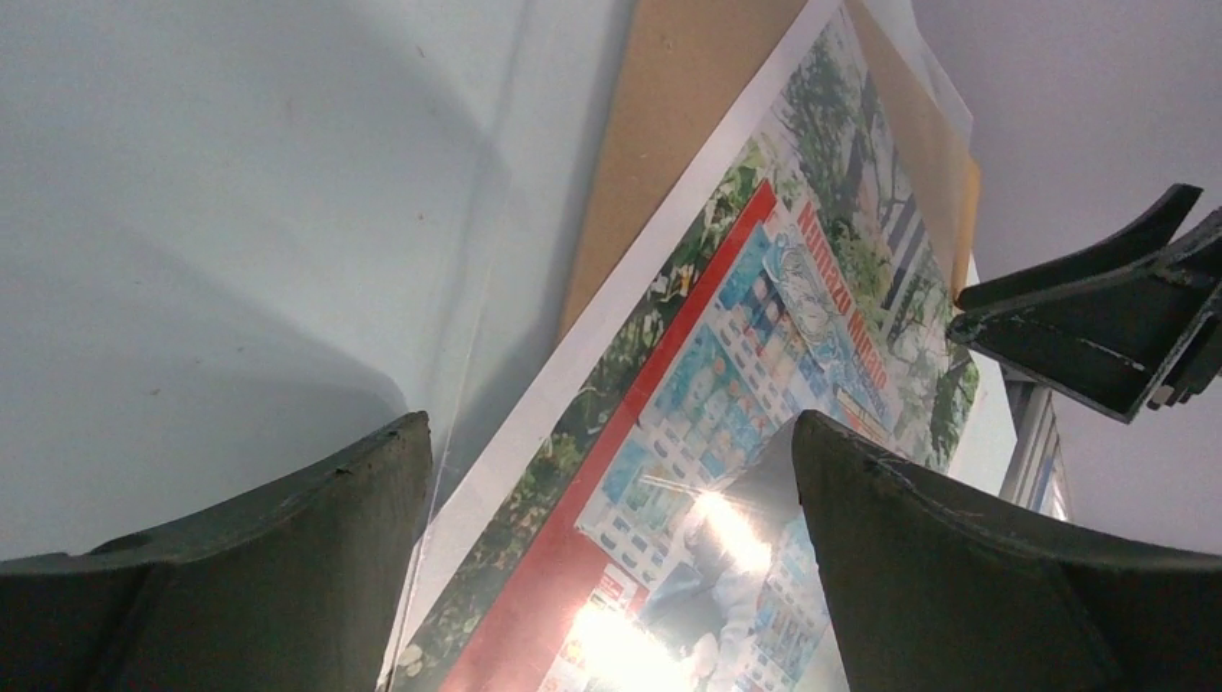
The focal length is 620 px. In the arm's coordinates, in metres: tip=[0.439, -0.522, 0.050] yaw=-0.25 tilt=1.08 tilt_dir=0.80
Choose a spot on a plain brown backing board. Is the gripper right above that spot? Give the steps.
Plain brown backing board: at (702, 42)
Where the gripper would land: (536, 415)
Error right in the picture ≈ 0.067 m
Error up in the picture ≈ 0.125 m
Picture right, in the arm's axes = (cos(yaw), sin(yaw)) = (cos(-0.25), sin(-0.25)) = (0.969, -0.247)
Picture up, in the arm's axes = (-sin(yaw), cos(yaw)) = (0.247, 0.969)
Move = error right · picture right + error up · picture up = 0.067 · (0.969, -0.247) + 0.125 · (0.247, 0.969) = (0.096, 0.105) m
New position = tip + move = (0.439, -0.522) + (0.096, 0.105) = (0.535, -0.417) m
Distance to move = √(0.096² + 0.105²) = 0.142 m
Lined up (within 0.02 m)? 0.142 ≥ 0.02, so no
